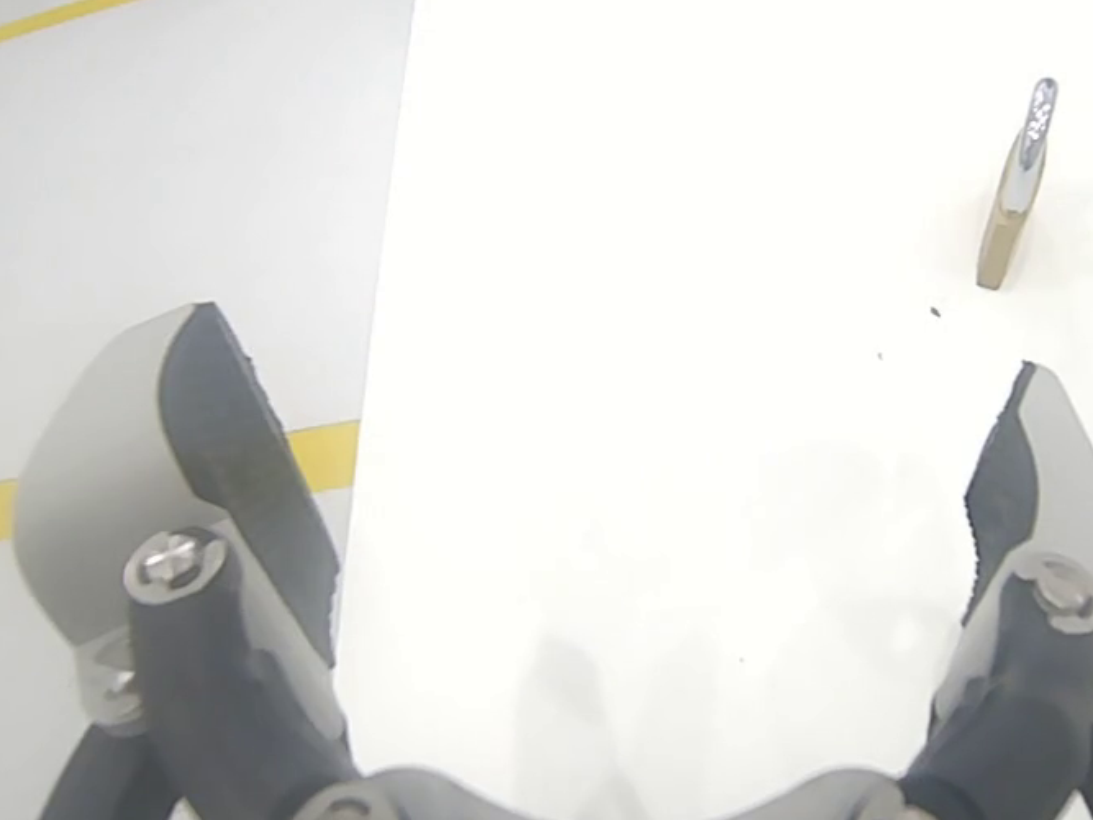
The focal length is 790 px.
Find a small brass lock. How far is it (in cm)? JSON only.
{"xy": [1011, 223], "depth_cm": 24.1}
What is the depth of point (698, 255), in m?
0.305
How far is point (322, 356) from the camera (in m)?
1.260
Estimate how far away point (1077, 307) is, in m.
0.258
